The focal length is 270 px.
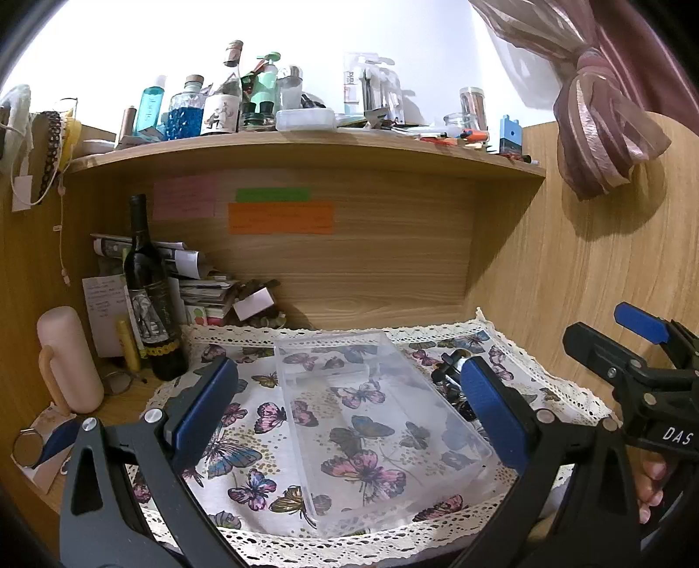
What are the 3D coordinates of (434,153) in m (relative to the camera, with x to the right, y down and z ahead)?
(0.105, -0.160, 0.294)

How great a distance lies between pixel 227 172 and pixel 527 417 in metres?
0.542

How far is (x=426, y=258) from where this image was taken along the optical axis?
0.565 meters

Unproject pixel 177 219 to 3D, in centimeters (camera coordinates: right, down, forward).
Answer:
(-34.7, -12.8, 45.1)

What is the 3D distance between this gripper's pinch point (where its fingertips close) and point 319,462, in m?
0.195

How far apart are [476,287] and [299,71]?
21.80 inches

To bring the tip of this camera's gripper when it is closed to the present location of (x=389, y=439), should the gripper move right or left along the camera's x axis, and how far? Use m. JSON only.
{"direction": "right", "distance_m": 0.048}

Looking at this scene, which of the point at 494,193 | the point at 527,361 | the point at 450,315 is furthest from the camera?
the point at 450,315

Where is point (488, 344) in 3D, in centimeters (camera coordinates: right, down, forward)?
(28.0, 12.3, 48.0)

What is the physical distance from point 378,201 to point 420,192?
0.298ft

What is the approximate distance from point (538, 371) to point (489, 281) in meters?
0.218

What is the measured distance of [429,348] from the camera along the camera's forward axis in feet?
1.596

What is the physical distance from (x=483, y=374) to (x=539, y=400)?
35.0 centimetres

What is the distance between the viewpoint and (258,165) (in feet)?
1.400

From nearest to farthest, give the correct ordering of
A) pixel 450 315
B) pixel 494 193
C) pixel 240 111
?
pixel 240 111, pixel 494 193, pixel 450 315

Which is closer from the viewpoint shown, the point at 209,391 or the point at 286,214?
the point at 209,391

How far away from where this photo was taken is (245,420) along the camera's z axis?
0.286 metres

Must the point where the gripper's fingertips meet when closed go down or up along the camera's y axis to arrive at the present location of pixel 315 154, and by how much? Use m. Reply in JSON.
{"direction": "up", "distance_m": 0.210}

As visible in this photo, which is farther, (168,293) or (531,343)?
(531,343)

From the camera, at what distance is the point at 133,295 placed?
0.966ft

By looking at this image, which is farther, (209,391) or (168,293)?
(168,293)

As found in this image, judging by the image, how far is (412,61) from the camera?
17.46 inches

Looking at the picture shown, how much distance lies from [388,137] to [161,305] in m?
0.382

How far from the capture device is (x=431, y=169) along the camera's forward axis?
43.2cm

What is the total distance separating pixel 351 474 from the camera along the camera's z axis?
0.742 feet

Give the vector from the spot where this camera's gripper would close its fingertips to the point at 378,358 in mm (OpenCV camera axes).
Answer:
(46, 85, 282)

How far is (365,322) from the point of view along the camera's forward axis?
582 millimetres
